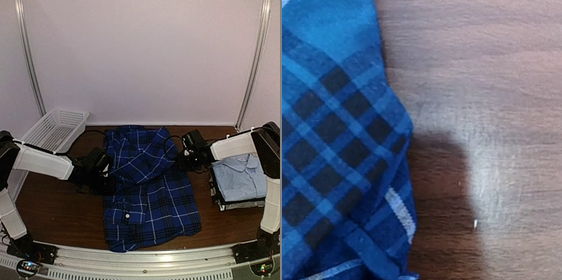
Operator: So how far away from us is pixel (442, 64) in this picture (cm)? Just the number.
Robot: 10.9
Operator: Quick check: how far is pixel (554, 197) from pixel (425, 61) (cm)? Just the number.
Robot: 7.2
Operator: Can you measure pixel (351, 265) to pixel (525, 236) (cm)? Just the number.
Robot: 6.2
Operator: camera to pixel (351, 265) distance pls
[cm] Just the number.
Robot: 8.2
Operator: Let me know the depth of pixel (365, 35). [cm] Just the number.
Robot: 10.4
